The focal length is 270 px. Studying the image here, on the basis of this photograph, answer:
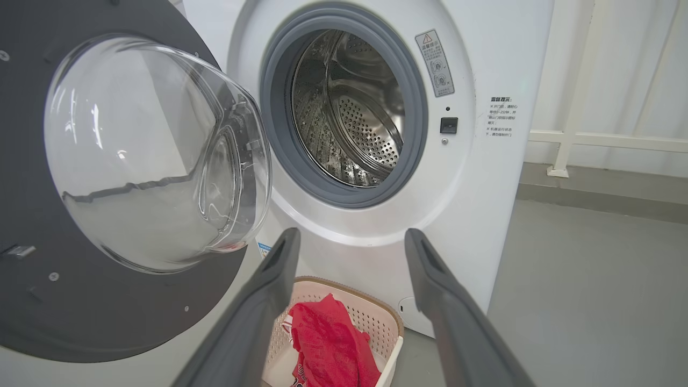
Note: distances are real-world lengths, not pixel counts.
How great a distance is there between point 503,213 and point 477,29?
0.230m

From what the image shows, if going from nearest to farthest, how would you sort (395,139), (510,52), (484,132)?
(510,52)
(484,132)
(395,139)

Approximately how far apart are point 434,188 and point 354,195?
154 mm

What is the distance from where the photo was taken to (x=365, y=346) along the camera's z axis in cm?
49.6

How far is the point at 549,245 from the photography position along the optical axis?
803 millimetres

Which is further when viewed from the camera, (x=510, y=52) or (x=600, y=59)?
(x=600, y=59)

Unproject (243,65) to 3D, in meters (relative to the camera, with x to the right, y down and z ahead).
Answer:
(-0.193, -0.285, 0.501)

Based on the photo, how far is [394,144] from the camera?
79.6cm

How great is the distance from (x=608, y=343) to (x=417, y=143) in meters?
0.593

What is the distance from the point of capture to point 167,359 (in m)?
0.610

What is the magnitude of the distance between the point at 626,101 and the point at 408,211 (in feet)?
3.552

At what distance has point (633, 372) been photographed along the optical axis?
467 mm

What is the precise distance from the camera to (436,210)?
1.390ft

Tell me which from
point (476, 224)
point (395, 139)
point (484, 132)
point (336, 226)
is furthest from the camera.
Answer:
point (395, 139)

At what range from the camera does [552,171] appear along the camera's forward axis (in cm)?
104.2

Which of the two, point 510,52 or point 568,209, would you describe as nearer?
point 510,52

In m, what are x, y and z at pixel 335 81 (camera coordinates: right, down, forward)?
(-0.028, -0.404, 0.801)

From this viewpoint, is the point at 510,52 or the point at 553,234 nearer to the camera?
the point at 510,52

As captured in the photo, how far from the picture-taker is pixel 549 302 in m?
0.632

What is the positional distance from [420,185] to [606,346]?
0.532 m

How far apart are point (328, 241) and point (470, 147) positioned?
339mm

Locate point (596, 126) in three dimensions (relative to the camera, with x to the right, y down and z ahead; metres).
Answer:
(0.963, -0.337, 0.974)

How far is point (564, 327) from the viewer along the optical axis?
569 mm
